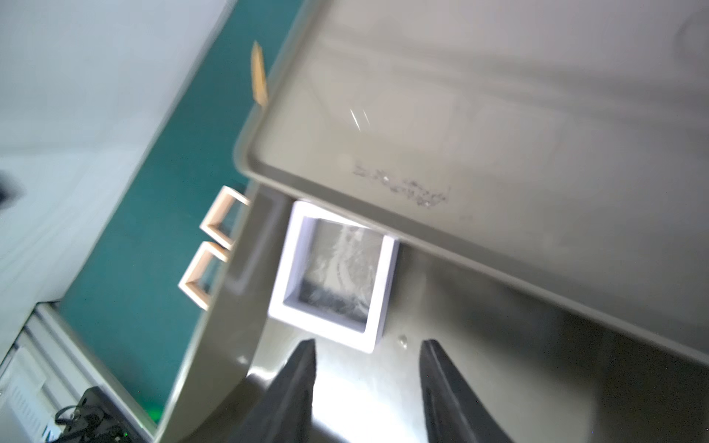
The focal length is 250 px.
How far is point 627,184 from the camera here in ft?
0.315

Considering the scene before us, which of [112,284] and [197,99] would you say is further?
[197,99]

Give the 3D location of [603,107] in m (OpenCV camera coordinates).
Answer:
(0.103, -0.043, 0.105)

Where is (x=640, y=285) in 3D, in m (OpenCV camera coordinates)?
(0.102, 0.023, 0.090)

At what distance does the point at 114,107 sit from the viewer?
430mm

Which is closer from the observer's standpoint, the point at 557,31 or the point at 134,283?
the point at 557,31

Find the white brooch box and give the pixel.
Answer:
(333,276)

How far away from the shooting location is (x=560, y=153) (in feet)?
0.344

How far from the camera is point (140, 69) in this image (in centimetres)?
43.8

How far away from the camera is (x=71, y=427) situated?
0.349 metres

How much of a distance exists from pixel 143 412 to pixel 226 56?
575 millimetres

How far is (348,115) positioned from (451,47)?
6.2cm

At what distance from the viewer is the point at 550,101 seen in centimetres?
11.1

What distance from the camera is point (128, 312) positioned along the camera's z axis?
401 millimetres

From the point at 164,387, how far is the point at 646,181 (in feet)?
1.717

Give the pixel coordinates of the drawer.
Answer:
[536, 356]

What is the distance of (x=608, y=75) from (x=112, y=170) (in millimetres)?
666

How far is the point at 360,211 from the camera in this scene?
11.7 centimetres

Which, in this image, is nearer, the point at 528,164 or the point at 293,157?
the point at 528,164
